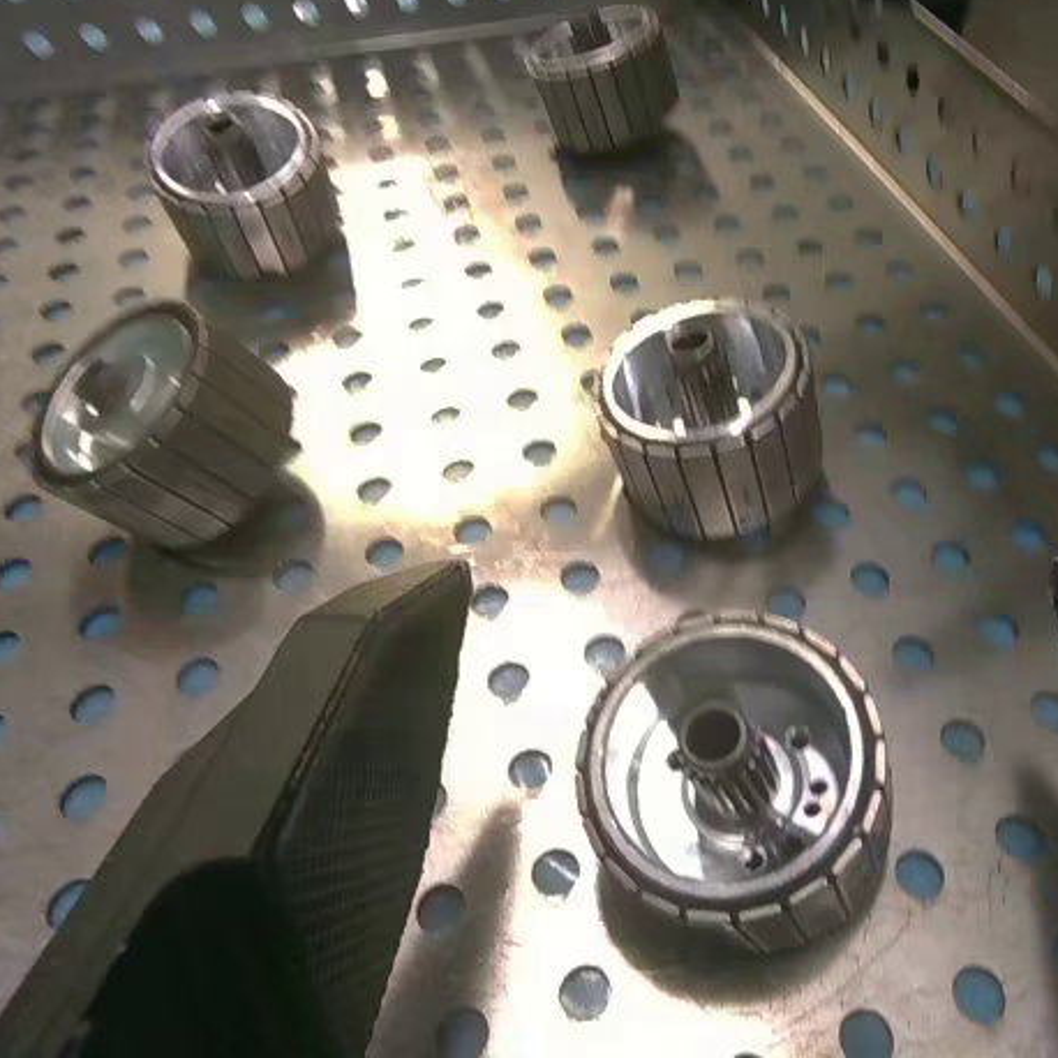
Which side edge of the image, left or right, would the metal roller reach first if pushed sideways along the shortest route out?
right
Which border of the image, right or left, is farther from the metal roller?
left
